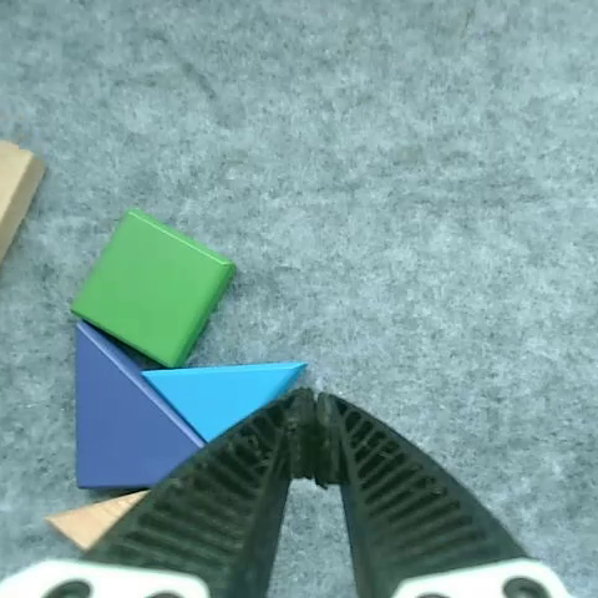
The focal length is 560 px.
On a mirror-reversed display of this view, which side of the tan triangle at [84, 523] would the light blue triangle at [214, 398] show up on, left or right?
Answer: left
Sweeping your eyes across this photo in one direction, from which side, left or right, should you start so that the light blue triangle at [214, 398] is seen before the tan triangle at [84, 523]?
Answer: right
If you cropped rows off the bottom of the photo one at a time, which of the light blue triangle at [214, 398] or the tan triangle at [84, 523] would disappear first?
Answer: the tan triangle
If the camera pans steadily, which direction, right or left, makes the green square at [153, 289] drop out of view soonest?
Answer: right
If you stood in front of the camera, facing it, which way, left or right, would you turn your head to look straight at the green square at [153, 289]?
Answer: right
